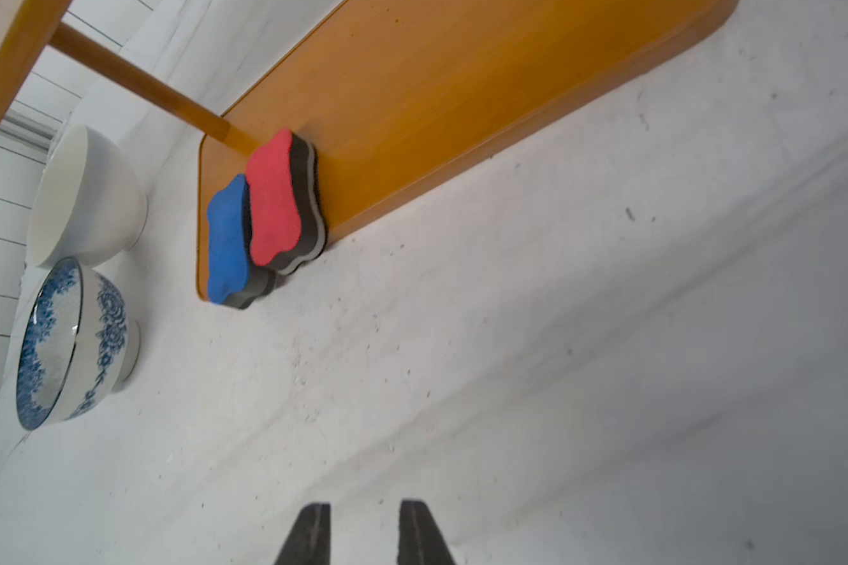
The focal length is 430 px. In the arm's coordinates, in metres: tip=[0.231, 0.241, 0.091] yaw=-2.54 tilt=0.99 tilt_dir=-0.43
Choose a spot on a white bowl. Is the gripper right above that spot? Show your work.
White bowl: pixel (88, 211)
Going straight down, the gripper lands at: (499, 497)
Offset right in the picture ≈ -0.290 m
Offset up in the picture ≈ 0.175 m
Picture right, in the arm's axes = (cos(yaw), sin(yaw)) = (cos(-2.54), sin(-2.54)) = (-0.824, -0.566)
Picture up, in the arm's axes = (-sin(yaw), cos(yaw)) = (0.566, -0.824)
Move = offset right * picture right + offset up * picture up = -0.290 * (-0.824, -0.566) + 0.175 * (0.566, -0.824) = (0.338, 0.020) m
Goal = tip + move = (0.231, 0.241) + (0.338, 0.020) = (0.569, 0.261) m
Length of the move = sqrt(0.338^2 + 0.020^2) = 0.339 m
Lined up (within 0.02 m)? 0.339 >= 0.02, so no
